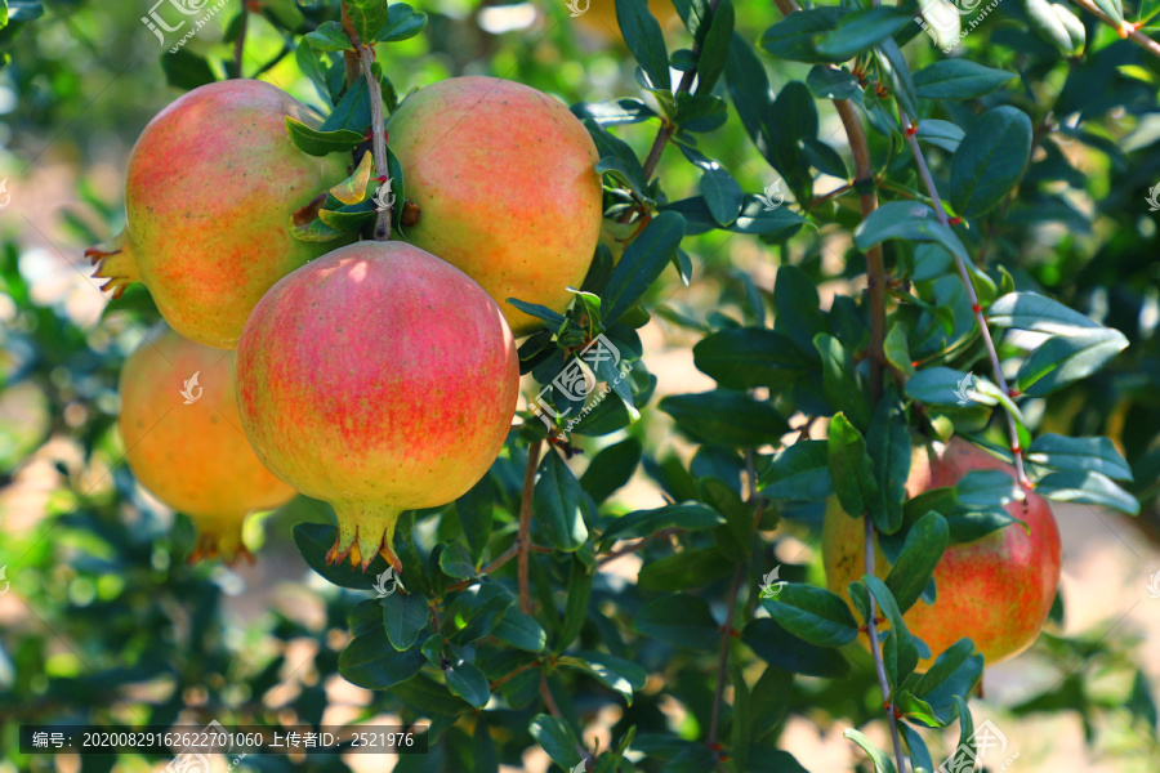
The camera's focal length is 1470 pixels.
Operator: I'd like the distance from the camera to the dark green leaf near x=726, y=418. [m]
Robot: Approximately 0.601 m.
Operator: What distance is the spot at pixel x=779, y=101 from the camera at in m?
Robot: Approximately 0.588 m.
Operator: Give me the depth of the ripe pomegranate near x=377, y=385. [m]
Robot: Approximately 0.423 m.
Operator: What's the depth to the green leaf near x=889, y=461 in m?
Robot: Approximately 0.529 m.
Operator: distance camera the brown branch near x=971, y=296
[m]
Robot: Approximately 0.500 m.
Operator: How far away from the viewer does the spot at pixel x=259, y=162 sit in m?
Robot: Approximately 0.485 m.
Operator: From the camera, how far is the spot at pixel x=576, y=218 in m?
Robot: Approximately 0.495 m.
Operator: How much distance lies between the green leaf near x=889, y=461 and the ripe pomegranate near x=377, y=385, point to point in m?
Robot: Approximately 0.202 m.
